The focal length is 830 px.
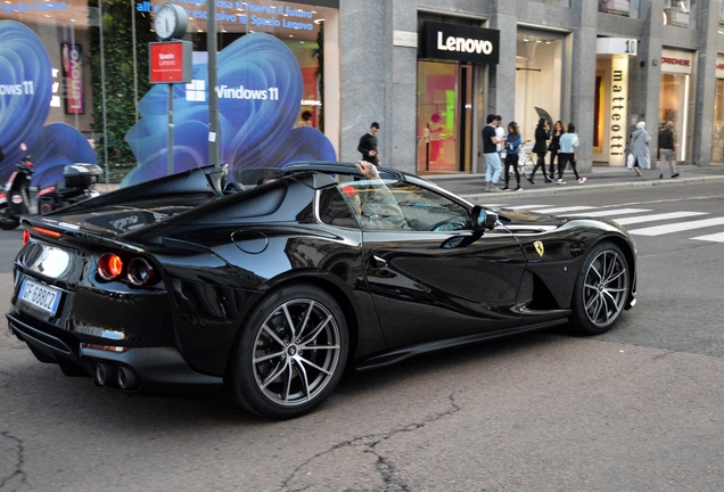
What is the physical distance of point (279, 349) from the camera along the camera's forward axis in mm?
4305

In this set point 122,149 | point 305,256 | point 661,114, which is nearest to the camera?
point 305,256

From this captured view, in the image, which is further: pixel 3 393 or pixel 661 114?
pixel 661 114

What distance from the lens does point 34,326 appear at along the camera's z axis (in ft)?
14.4

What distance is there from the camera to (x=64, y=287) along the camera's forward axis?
4.24 m

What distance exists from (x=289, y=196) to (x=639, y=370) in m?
2.50

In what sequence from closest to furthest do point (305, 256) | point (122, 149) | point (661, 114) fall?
point (305, 256)
point (122, 149)
point (661, 114)

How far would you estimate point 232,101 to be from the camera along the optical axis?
2008 centimetres

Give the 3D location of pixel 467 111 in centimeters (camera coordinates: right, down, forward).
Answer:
(331, -424, 2611)

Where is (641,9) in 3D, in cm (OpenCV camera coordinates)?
(1082, -914, 3212)

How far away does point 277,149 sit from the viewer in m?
21.0

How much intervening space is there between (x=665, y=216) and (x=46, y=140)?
1275cm

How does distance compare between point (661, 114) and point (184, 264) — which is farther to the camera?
point (661, 114)

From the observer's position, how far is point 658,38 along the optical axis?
32531 mm

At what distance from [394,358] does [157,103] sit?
50.4 feet

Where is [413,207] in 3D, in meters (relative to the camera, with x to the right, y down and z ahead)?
(0.33, -0.24, 5.27)

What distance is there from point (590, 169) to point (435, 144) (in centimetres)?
677

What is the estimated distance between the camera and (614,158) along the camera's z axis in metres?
33.1

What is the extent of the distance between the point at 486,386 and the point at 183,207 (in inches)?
82.2

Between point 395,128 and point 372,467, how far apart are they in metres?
20.0

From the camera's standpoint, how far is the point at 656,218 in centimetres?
1477

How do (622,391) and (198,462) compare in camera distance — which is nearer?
(198,462)

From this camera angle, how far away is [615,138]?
3300cm
